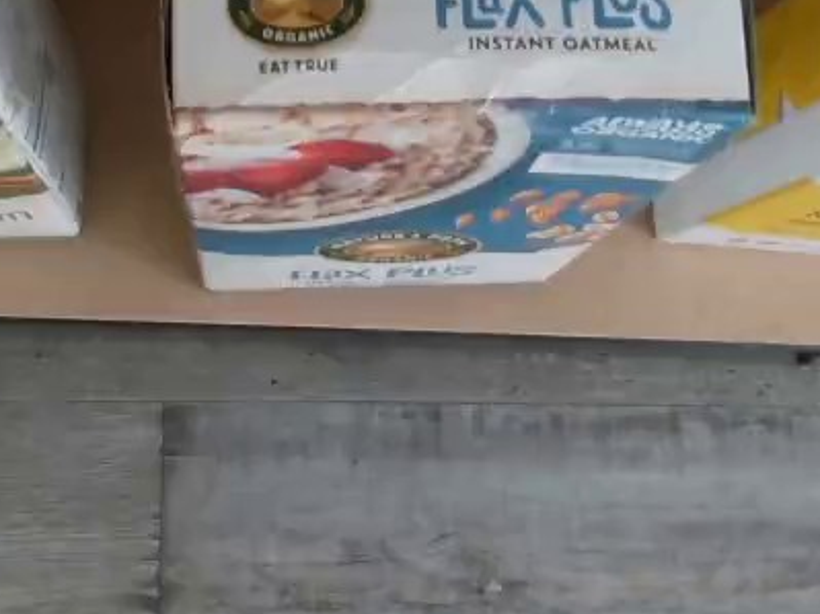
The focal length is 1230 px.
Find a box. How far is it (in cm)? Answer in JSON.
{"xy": [453, 58], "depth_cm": 26.0}
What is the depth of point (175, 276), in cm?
45.8
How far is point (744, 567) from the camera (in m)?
0.517
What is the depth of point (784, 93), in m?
0.353
